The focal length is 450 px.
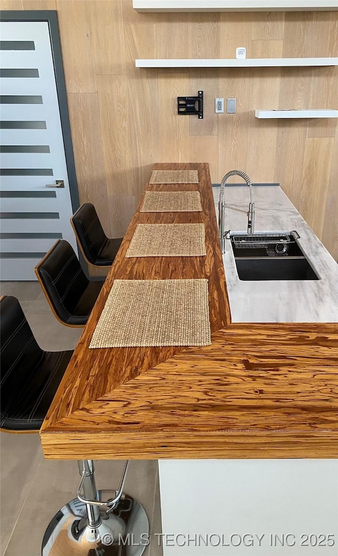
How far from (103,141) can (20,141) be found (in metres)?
0.64

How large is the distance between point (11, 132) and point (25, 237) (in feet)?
2.78

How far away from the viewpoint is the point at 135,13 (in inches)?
119

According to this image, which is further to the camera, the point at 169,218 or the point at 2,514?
the point at 169,218

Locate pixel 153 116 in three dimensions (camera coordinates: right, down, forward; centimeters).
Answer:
(-11, -119, 330)

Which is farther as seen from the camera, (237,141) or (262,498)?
(237,141)

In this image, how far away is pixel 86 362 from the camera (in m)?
1.19

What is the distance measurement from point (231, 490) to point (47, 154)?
2.95 meters

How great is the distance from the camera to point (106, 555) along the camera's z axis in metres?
1.64

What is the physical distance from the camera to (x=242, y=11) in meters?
2.97

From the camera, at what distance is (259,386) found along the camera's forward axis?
3.57 feet

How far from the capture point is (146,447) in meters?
0.99

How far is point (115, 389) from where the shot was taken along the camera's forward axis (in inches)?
43.0

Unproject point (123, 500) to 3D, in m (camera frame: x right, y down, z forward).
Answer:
(-0.19, 0.92, 1.85)

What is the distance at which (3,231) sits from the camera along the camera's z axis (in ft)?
12.2

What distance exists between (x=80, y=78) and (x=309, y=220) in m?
2.05

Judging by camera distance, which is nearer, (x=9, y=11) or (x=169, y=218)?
(x=169, y=218)

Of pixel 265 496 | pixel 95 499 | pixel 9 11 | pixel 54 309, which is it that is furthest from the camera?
pixel 9 11

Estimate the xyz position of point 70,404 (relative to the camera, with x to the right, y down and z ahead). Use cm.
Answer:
(-23, 30, 106)

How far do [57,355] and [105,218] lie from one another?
2.02 meters

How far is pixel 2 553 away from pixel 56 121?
276cm

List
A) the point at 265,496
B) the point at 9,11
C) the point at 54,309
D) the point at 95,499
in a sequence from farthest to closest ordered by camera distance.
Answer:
the point at 9,11
the point at 54,309
the point at 95,499
the point at 265,496

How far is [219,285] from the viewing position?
5.15 ft
